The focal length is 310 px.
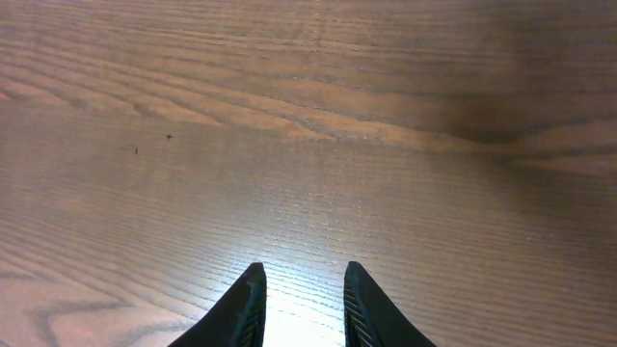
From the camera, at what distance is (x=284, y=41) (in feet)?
0.951

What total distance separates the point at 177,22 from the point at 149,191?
0.173 m

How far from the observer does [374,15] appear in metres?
0.275

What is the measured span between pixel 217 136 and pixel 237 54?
81 mm

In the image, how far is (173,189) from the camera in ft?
0.974

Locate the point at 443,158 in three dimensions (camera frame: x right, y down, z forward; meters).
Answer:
(0.111, -0.011, 0.251)

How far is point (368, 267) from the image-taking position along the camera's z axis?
25.4 cm

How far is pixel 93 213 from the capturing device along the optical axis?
31.2 centimetres

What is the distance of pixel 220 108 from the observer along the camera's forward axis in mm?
296

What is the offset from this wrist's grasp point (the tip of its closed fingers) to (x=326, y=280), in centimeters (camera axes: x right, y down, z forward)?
(1.7, 5.6, 16.4)

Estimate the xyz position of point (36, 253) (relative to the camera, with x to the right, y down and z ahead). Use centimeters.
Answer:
(-27.9, 8.5, 32.1)

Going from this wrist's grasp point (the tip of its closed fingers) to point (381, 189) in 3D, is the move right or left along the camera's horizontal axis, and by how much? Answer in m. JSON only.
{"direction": "right", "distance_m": 0.063}

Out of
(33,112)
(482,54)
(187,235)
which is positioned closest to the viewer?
(482,54)

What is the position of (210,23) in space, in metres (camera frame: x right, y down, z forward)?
(-0.094, -0.147, 0.308)

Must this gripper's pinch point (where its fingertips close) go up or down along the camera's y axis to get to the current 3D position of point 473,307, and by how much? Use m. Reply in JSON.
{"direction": "down", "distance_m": 0.068}

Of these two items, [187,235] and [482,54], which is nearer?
[482,54]

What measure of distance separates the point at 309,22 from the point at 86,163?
0.873ft

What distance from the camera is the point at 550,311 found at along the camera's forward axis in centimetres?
22.5

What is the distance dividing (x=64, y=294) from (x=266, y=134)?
260 millimetres

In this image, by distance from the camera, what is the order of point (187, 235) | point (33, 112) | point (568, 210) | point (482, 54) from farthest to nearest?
point (33, 112) > point (187, 235) > point (482, 54) > point (568, 210)

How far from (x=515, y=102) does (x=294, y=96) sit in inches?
7.08

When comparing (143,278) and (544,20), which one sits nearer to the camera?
(544,20)

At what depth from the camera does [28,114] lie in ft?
1.126

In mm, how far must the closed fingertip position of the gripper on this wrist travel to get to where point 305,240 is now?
173

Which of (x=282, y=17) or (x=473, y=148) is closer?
(x=473, y=148)

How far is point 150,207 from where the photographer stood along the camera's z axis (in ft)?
0.983

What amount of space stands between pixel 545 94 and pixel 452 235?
131 millimetres
